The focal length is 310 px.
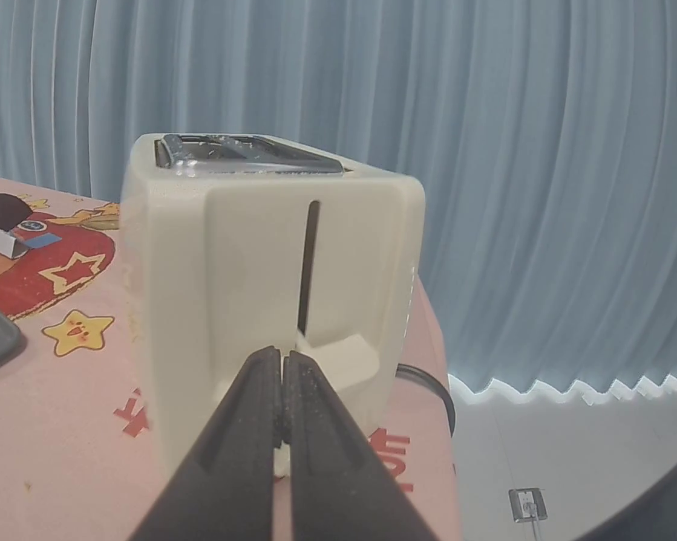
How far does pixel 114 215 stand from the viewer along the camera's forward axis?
0.431 metres

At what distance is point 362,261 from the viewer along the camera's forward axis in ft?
0.408

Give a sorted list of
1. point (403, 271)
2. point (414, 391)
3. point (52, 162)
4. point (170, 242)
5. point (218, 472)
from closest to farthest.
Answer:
point (218, 472)
point (170, 242)
point (403, 271)
point (414, 391)
point (52, 162)

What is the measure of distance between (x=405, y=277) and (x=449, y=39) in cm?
87.7

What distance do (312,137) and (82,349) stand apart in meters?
0.803

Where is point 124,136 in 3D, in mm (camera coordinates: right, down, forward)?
(-783, -465, 908)

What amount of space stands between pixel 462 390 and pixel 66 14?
87.06 inches

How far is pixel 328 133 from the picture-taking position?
0.860 metres

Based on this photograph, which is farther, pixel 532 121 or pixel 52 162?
pixel 52 162

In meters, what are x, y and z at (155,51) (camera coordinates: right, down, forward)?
(-0.604, -0.715, 0.763)

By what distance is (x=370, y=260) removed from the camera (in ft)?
0.417

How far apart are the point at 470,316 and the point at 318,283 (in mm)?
1096

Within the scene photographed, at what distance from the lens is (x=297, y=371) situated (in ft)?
0.279

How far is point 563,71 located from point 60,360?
47.09 inches

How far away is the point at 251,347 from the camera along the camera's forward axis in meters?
0.112

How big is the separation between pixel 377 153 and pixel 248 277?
0.841 m

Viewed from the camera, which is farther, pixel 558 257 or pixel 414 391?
pixel 558 257

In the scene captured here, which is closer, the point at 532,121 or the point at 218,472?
the point at 218,472

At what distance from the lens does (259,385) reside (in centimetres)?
7.7

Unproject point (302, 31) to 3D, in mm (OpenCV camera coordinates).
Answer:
(-81, -664, 710)

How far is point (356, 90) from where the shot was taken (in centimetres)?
79.7

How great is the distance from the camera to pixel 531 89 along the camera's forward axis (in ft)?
2.438

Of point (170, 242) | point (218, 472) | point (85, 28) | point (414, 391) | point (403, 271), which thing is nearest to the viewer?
point (218, 472)
